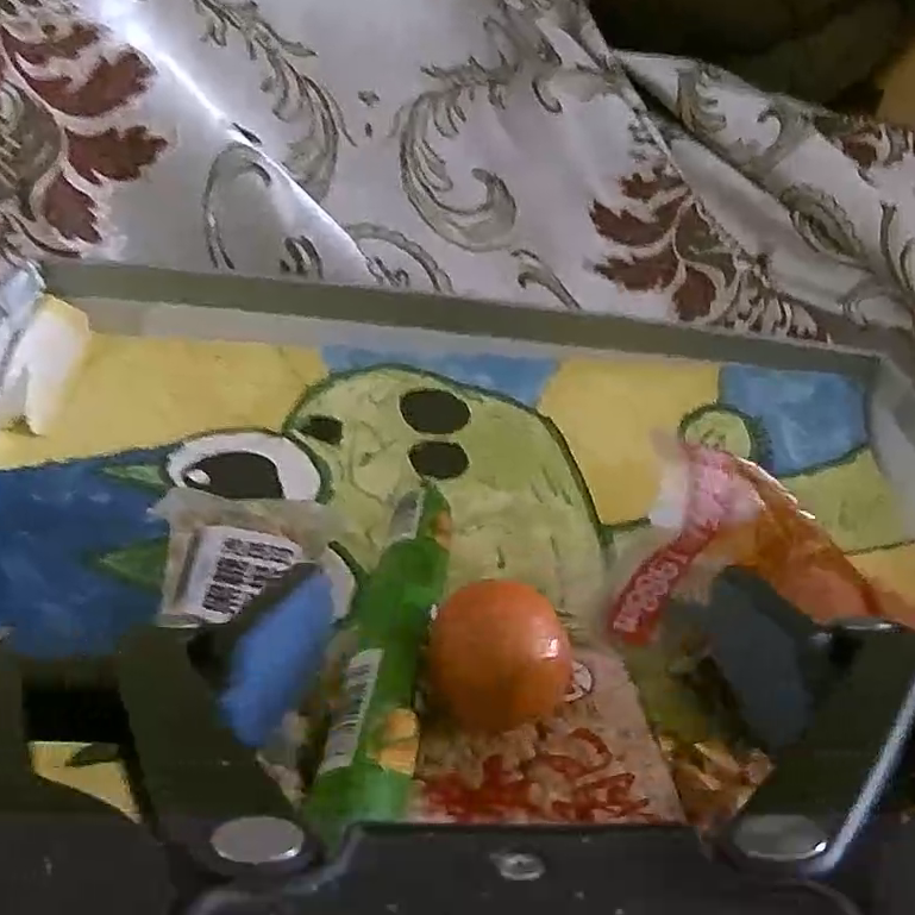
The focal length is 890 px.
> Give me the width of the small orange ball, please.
3.2cm
